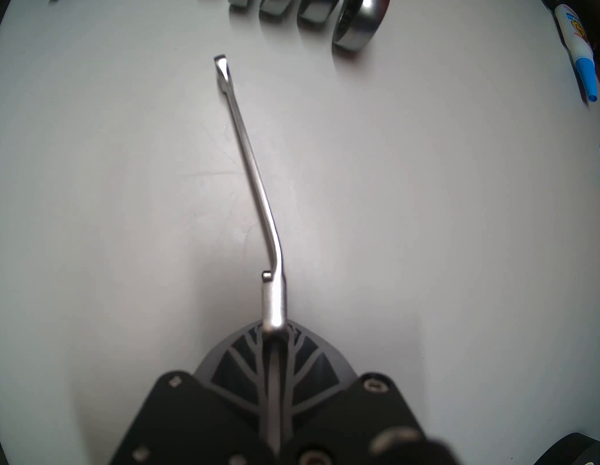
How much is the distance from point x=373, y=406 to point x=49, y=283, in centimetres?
13.4
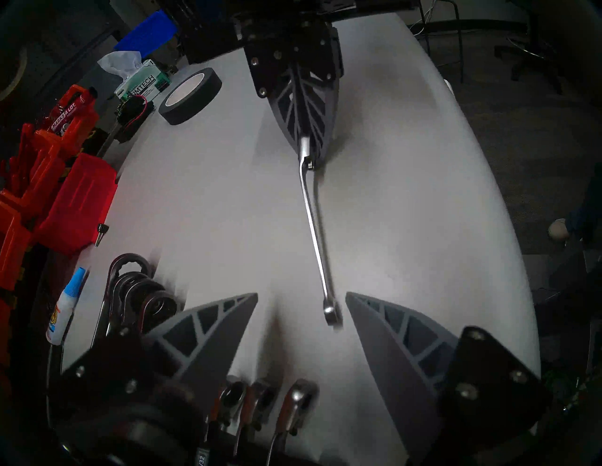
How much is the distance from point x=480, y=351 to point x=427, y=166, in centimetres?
12.0
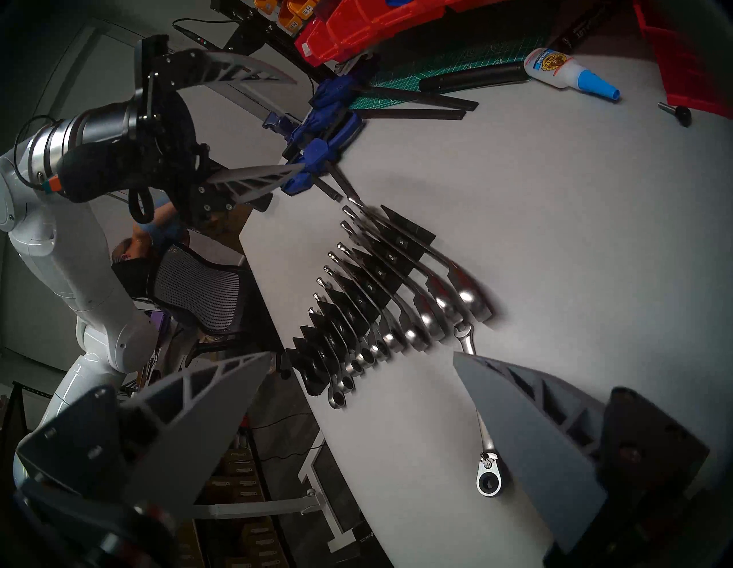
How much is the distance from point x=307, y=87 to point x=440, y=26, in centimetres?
201.5
